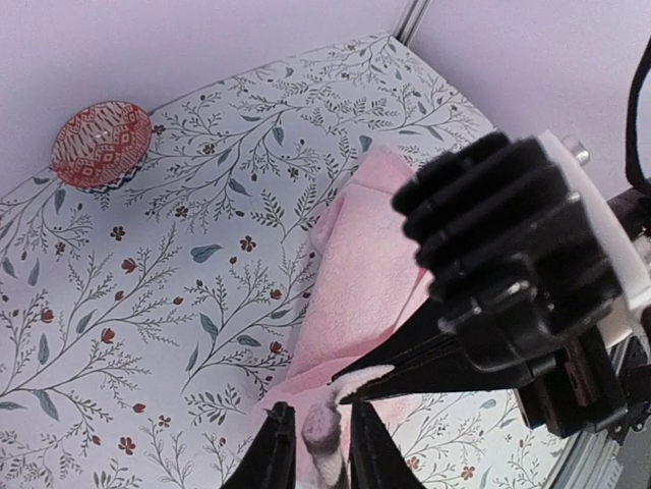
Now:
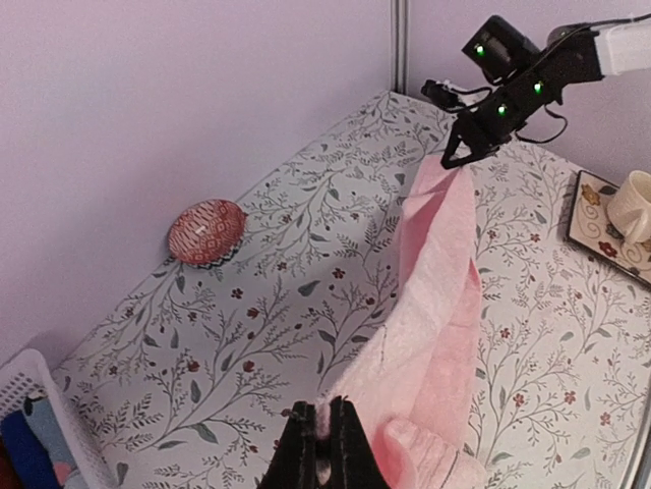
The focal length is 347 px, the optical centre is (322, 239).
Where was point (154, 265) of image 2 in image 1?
[39, 165]
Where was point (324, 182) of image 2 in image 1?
[272, 116]
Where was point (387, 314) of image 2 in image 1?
[292, 318]
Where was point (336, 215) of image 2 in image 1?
[270, 164]
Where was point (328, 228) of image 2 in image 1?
[254, 178]
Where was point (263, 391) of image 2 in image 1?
[118, 374]
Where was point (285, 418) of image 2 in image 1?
[137, 414]
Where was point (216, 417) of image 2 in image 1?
[60, 388]
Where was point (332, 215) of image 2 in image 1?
[265, 162]
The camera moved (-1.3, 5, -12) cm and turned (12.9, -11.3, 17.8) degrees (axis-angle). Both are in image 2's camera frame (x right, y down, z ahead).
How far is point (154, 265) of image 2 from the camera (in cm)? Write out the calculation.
Same point in image 1: (39, 165)
Lens distortion: too large to triangulate
Depth ≈ 49.8 cm
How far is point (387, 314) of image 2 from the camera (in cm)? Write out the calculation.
Same point in image 1: (292, 318)
Lens distortion: small
Corrected for the turn = (292, 318) rotated by (-12.9, 11.3, -17.8) degrees = (401, 401)
Parallax in y = 401 - 314 = 87 px
Pixels from centre = 401 - 239 = 162 px
Depth = (focal length * move down - pixels from centre * move ahead) / parallax = (347 * 5 - 162 * (-12)) / 87 = (1735 - (-1944)) / 87 = 3679 / 87 = 42.3 cm
